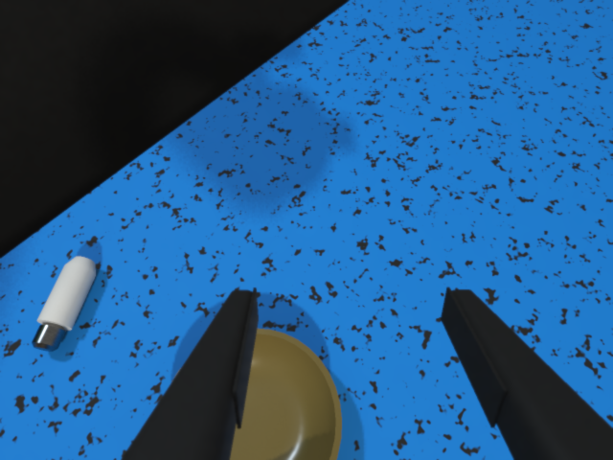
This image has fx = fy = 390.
In this photo, of the spot at pixel (95, 136) and the bowl near (287, 404), the one closer to the camera is the bowl near (287, 404).
The nearer to the camera, of the spot at pixel (213, 118) and the spot at pixel (525, 315), is the spot at pixel (525, 315).
By my estimate, the plug near (64, 303) is 23 centimetres from the camera.
As the crow flies, the bowl near (287, 404) to the plug near (64, 303) is 14 centimetres.
The estimated depth of the spot at pixel (144, 250) from the camera is 26 centimetres.
Of the spot at pixel (383, 371) and the spot at pixel (15, 135), the one with the larger depth is the spot at pixel (15, 135).
The segment joining the spot at pixel (15, 135) and the spot at pixel (383, 371) has a length of 61 centimetres.
